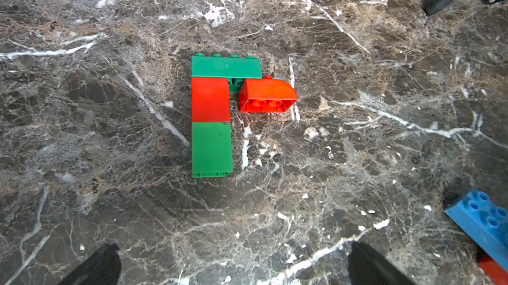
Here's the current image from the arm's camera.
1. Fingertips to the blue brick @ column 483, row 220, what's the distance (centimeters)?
26.7 cm.
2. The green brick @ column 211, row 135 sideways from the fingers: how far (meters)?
0.015 m to the left.
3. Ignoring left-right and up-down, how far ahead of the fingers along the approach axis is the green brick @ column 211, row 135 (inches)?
4.0 in.
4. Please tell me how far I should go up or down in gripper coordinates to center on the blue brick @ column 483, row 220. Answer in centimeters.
8.8 cm down.
